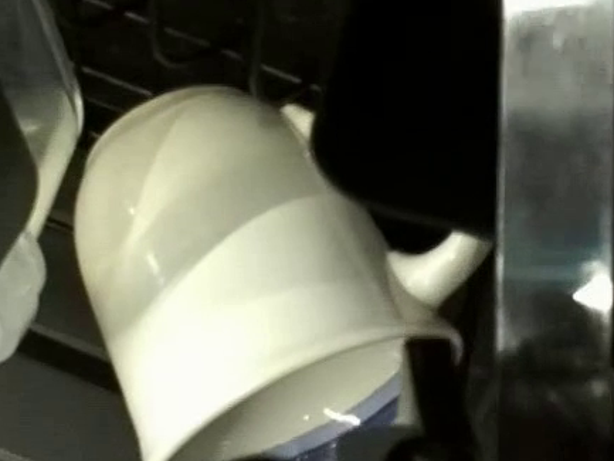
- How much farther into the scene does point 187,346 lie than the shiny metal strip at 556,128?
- Approximately 117 millimeters.
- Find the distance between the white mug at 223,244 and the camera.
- I'd say 255 millimeters.
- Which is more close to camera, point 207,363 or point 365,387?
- point 207,363
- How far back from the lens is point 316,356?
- I'd estimate 239 millimeters.
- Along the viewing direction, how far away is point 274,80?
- Point 274,80 sits about 305 millimeters away.
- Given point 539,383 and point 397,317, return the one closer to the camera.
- Going with point 539,383.
